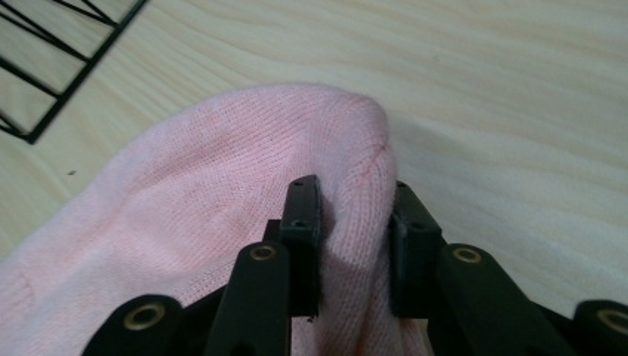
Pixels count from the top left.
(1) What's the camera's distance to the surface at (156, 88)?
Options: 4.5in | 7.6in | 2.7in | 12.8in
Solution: 7.6in
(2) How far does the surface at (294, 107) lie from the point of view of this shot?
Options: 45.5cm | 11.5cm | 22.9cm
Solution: 11.5cm
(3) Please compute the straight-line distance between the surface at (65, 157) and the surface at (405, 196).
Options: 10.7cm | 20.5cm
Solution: 20.5cm
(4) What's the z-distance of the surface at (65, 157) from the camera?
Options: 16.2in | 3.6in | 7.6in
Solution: 7.6in
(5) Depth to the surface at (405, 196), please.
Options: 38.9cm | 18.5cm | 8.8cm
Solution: 8.8cm
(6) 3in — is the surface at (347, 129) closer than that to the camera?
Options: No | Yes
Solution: No
